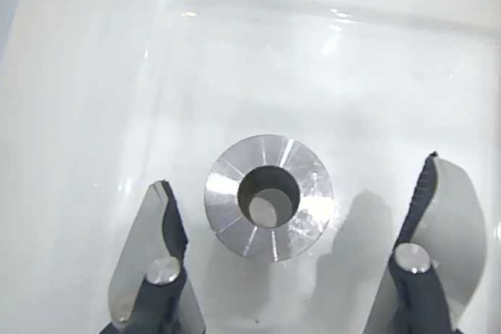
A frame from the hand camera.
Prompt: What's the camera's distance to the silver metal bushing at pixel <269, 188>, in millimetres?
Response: 122

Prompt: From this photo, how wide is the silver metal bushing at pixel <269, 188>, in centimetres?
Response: 3.8

